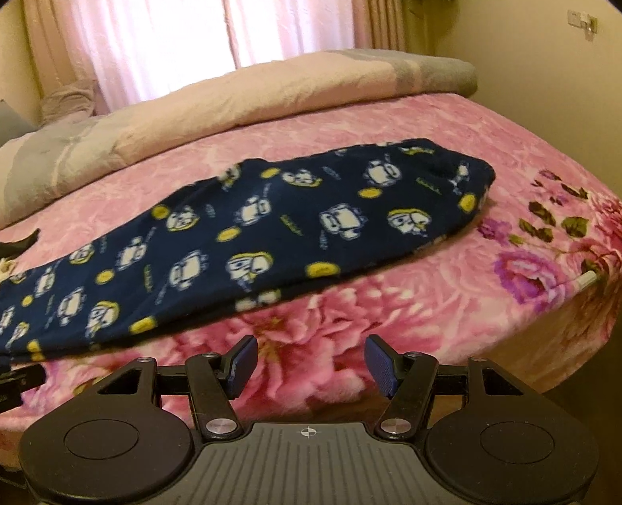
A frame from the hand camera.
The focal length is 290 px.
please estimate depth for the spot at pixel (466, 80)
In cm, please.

around 79.1 cm

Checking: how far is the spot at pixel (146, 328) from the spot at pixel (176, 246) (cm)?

around 10.1 cm

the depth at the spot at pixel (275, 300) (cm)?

around 25.5 cm

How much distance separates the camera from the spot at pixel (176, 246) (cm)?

around 30.3 cm

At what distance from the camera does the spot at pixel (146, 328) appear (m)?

around 0.237 m

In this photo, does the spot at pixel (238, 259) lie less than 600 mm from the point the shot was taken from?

yes

